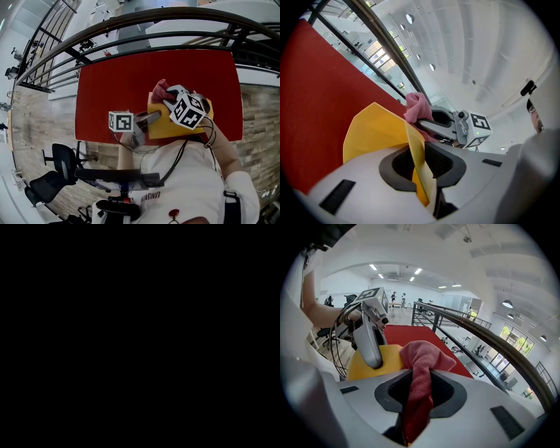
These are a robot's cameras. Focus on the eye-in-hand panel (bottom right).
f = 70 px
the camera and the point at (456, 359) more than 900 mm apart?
No

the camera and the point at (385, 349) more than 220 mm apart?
No

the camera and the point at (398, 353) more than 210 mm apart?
No

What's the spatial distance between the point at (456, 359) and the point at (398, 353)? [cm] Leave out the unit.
41.8

